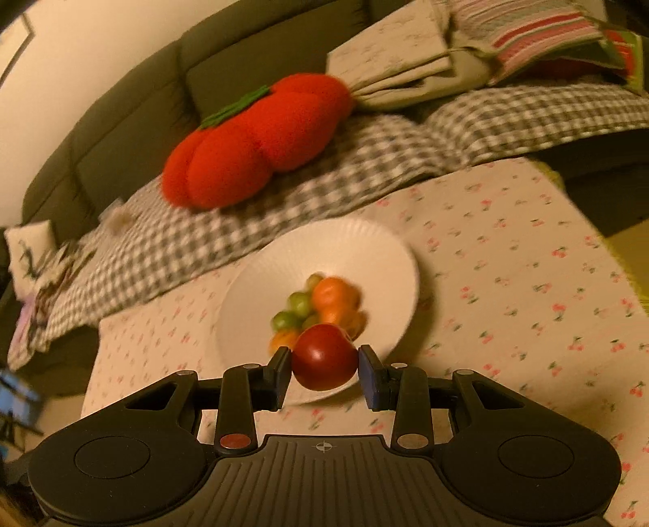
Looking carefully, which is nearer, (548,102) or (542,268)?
(542,268)

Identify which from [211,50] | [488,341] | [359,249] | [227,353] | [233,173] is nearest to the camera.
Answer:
[488,341]

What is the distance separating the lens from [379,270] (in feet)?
0.955

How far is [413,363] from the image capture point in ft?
0.794

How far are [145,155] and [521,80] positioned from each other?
1046mm

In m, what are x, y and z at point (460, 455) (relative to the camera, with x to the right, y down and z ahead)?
(0.027, 0.036, 0.050)

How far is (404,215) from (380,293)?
0.124m

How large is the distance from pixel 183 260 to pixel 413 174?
0.365m

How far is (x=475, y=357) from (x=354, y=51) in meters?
0.649

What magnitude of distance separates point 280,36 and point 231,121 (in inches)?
19.32

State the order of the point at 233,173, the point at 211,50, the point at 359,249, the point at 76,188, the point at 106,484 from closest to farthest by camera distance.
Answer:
the point at 106,484, the point at 359,249, the point at 233,173, the point at 211,50, the point at 76,188

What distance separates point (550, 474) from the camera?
0.037 metres

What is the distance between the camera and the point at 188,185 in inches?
15.87

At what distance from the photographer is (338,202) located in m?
0.393

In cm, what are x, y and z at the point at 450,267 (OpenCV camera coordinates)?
(12.6, -1.3, 28.8)

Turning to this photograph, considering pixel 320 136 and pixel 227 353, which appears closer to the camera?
pixel 227 353

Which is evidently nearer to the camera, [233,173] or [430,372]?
[430,372]

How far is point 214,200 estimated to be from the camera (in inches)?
15.63

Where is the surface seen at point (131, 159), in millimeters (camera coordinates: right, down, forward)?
(-657, -409, 815)

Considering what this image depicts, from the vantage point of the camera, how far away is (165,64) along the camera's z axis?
69.1 centimetres

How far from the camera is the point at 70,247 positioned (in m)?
0.819

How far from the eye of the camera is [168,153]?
80.4 cm

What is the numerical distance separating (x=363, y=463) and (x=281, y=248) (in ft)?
1.052
